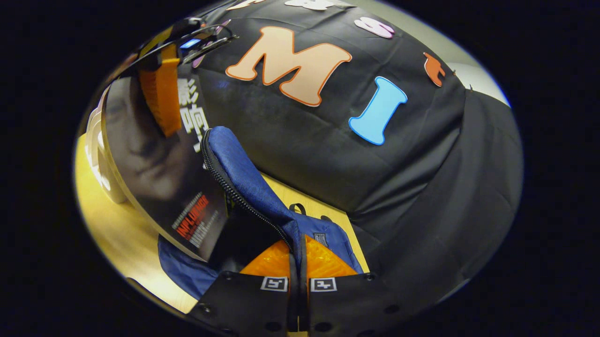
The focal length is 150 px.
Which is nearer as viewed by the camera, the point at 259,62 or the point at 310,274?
the point at 310,274

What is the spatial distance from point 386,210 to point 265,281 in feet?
2.527

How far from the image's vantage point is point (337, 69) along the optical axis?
39.7 centimetres

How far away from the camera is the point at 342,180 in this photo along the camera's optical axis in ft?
1.924

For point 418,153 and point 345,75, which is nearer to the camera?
point 345,75

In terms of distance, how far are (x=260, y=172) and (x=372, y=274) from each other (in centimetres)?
57.4

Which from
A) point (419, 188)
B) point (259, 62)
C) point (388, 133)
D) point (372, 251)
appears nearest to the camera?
point (259, 62)

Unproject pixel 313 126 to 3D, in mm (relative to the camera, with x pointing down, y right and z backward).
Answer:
(-186, 42, -497)

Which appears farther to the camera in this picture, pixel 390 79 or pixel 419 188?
pixel 419 188

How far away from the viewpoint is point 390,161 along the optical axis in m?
0.549

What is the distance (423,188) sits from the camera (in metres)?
0.623

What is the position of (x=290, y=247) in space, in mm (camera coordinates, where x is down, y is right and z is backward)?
(65, -8, -103)

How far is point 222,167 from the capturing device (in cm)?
10.3

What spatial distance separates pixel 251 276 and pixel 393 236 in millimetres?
889

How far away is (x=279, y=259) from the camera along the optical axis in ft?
0.294

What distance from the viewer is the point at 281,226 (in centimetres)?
11.6

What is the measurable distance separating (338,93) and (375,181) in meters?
0.429

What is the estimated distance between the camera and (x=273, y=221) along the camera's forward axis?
0.114 m

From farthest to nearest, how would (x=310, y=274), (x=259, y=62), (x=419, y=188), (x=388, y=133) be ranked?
(x=419, y=188) > (x=388, y=133) > (x=259, y=62) > (x=310, y=274)

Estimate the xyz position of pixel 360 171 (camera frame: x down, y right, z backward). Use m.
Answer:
(-0.008, 0.235, -0.567)

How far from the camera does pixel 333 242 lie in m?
0.298

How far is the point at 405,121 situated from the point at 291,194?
1.910ft

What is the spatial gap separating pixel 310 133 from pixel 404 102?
43.3 centimetres
